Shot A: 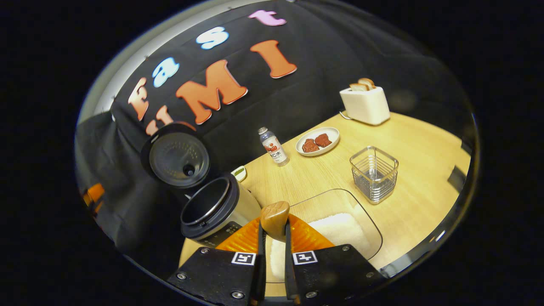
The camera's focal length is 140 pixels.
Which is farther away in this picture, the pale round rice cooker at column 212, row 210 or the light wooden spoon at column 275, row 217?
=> The pale round rice cooker
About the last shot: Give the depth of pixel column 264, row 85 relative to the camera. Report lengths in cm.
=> 60.8 centimetres
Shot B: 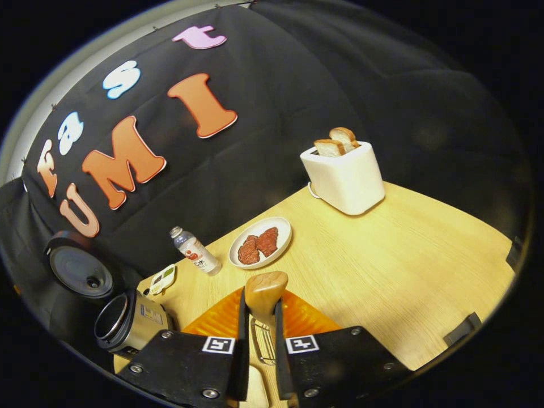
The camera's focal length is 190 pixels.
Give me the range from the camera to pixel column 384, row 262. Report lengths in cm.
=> 24.7 centimetres
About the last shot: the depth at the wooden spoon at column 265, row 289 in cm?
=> 10.6 centimetres
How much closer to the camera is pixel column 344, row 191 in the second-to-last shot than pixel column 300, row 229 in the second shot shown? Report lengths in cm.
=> 16.6 centimetres
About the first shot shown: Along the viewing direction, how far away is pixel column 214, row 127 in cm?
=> 69.8 centimetres
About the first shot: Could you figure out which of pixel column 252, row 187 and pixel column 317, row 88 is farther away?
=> Pixel column 317, row 88
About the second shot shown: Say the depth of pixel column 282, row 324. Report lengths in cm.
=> 8.2 centimetres
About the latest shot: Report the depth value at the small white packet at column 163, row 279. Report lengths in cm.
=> 55.6 centimetres
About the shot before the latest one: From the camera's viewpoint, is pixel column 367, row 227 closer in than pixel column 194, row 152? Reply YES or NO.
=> YES
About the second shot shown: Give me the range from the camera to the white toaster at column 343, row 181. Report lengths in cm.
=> 33.5 centimetres
